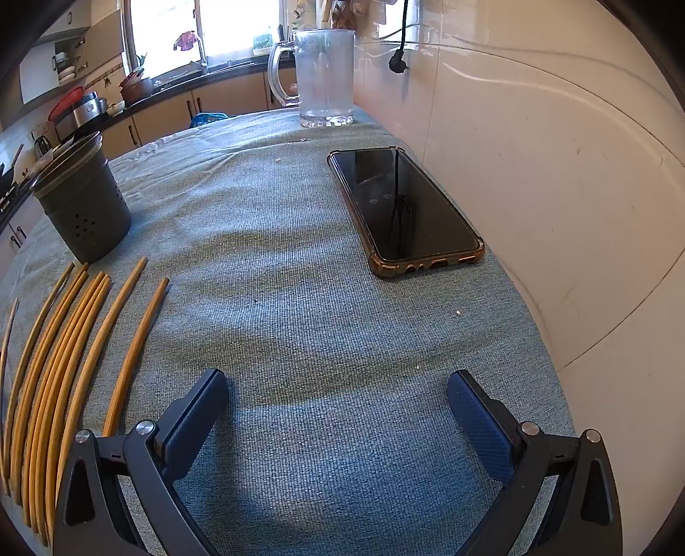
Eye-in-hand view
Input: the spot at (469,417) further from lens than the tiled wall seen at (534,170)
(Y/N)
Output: N.
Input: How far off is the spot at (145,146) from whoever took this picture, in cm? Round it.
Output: Approximately 35 cm.
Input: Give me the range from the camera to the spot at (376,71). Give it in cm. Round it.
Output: Roughly 52 cm from the viewpoint.
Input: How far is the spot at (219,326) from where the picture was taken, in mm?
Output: Around 128 mm.
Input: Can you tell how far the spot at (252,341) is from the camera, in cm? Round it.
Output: The spot at (252,341) sits about 12 cm away.
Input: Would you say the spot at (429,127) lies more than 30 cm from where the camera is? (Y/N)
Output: Y.
